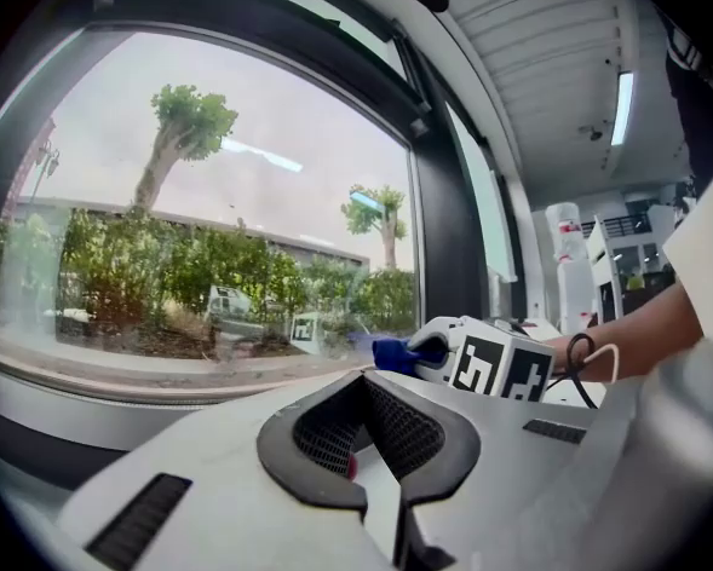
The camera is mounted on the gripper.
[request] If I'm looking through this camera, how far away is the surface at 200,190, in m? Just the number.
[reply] 0.183
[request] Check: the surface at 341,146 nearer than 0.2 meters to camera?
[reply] nope
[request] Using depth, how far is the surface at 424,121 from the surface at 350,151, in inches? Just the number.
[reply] 10.1
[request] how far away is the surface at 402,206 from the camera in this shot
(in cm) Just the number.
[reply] 40.1
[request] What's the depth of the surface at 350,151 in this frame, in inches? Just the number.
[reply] 12.8
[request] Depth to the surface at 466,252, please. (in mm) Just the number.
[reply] 340
